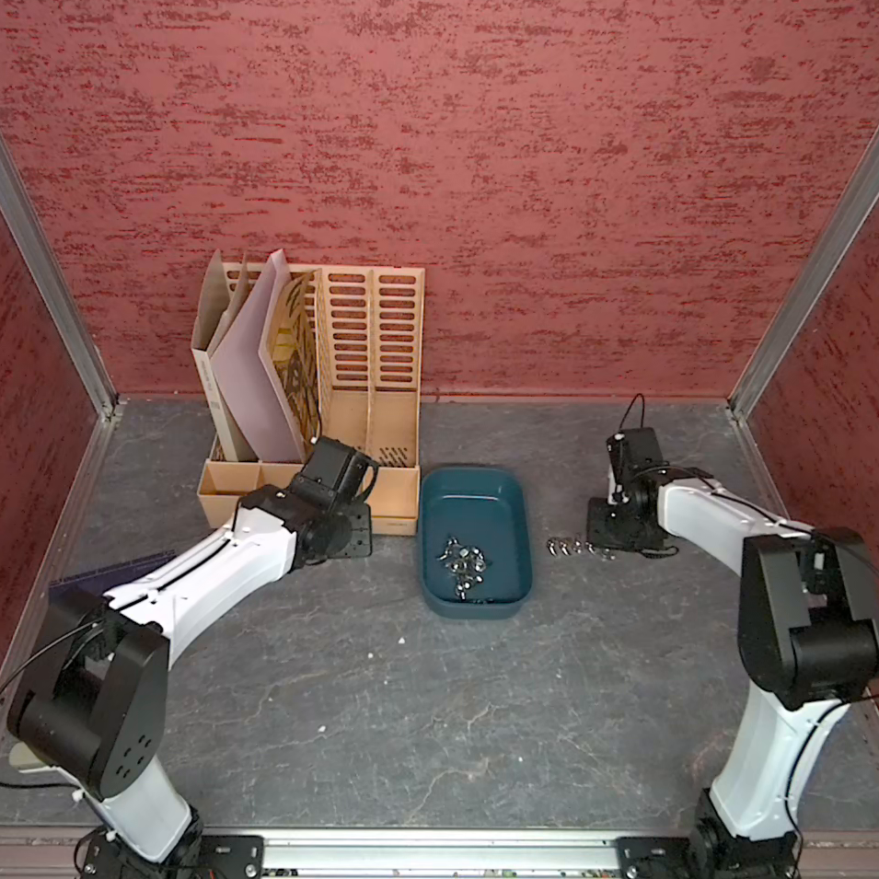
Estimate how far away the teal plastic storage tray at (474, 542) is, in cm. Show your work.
True span ≈ 23.5 cm
Edge pixels: (474, 467), (474, 618)
Span in the image = 618 - 467 = 151 px
Focal length ≈ 670 px
Depth = focal length · true span / span in the image = 670 · 23.5 / 151 = 104.3 cm
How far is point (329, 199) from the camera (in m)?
0.962
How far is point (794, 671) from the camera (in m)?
0.523
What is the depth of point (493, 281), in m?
1.073
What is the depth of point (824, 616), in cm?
54.6
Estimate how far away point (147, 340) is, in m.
1.171
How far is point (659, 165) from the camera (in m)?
0.923
